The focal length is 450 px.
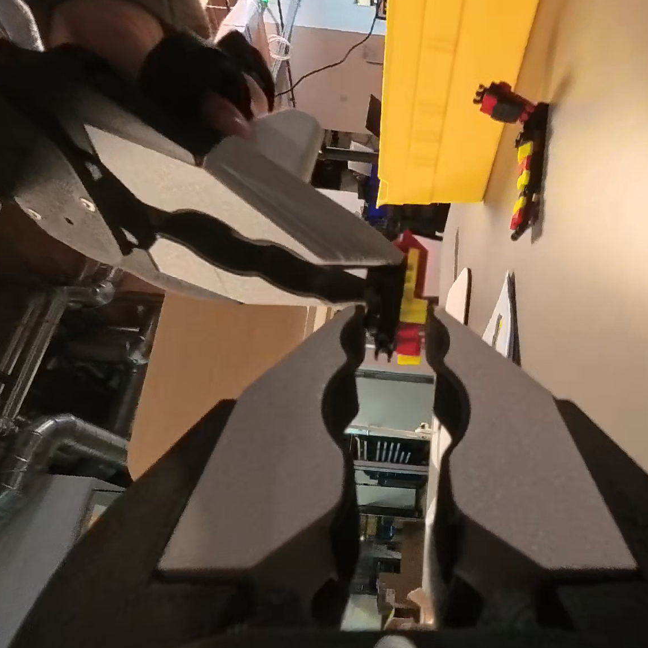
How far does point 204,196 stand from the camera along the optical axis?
0.155m

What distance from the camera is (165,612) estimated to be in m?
0.060

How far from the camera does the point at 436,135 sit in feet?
1.258

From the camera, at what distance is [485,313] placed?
0.362 m

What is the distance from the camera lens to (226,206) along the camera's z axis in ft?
0.504

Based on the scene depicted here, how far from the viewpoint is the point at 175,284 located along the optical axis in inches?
8.32

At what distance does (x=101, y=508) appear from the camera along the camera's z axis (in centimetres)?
300.2

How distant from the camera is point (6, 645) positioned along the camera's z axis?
2.497 meters

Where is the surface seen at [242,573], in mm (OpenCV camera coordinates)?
(-10, 35, 63)

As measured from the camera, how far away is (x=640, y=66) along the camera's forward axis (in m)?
0.152
